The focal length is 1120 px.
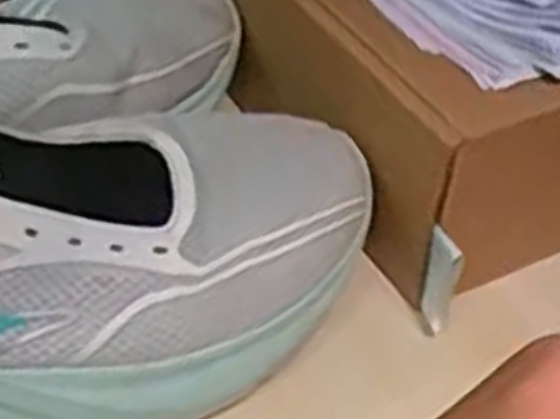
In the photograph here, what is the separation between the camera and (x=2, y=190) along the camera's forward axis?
1.185ft

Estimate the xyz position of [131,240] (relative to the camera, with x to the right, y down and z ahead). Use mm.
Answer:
(-52, 11, 391)

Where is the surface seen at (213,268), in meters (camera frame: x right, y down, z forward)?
(-0.024, 0.021, 0.397)

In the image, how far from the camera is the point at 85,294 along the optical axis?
1.237ft

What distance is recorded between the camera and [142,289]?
38.8 centimetres

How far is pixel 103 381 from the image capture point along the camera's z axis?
0.38m

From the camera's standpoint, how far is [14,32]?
0.44m

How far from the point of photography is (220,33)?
0.49 metres

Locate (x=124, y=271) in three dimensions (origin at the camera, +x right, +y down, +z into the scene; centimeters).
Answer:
(-5.4, 2.2, 38.8)

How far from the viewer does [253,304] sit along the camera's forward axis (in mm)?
394

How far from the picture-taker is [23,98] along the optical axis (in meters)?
0.43

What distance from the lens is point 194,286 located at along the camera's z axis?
391 mm

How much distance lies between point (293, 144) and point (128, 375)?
0.11 metres
